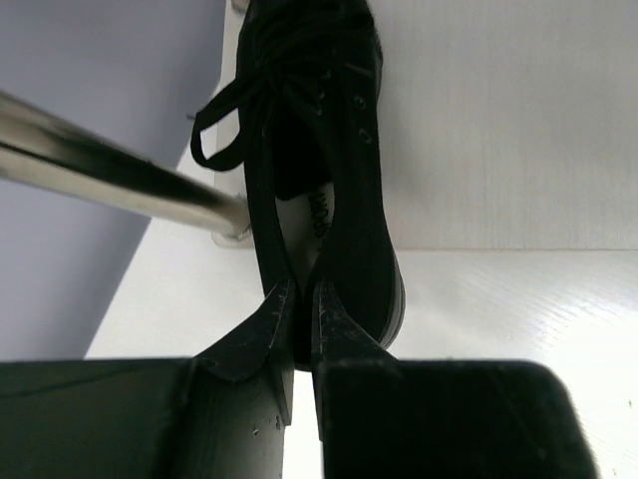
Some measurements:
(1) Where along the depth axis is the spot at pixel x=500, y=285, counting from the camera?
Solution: ~270 millimeters
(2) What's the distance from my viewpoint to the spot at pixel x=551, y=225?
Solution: ~208 millimeters
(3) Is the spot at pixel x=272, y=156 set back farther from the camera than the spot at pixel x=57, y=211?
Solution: nope
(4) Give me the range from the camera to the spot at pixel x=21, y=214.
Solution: ~283 millimeters
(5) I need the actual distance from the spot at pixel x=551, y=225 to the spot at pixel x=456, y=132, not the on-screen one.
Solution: ~74 millimeters
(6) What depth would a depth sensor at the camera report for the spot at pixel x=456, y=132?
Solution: ~227 millimeters
